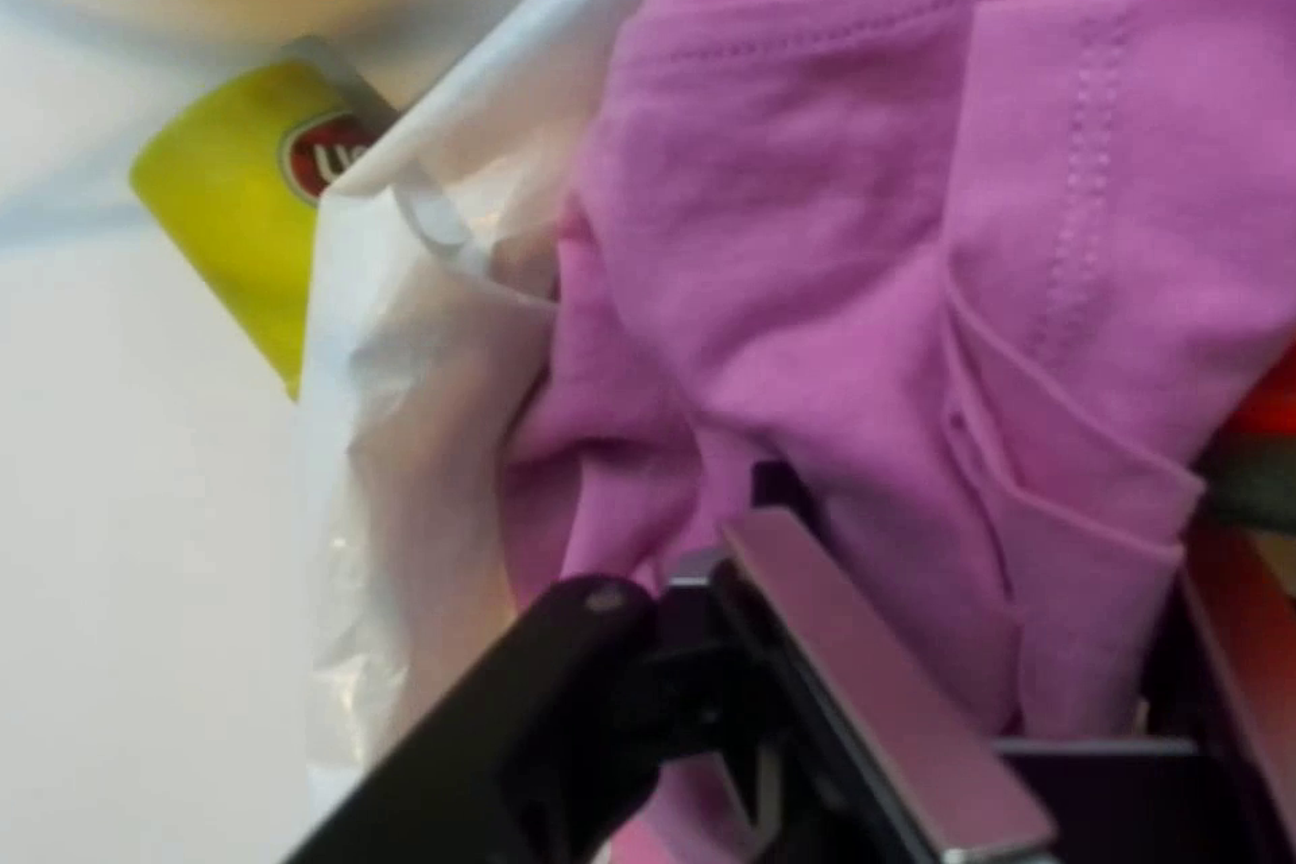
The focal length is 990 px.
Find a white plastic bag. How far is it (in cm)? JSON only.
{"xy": [429, 313], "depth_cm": 14.8}
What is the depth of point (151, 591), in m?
0.266
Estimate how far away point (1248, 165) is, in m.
0.109
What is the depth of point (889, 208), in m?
0.133
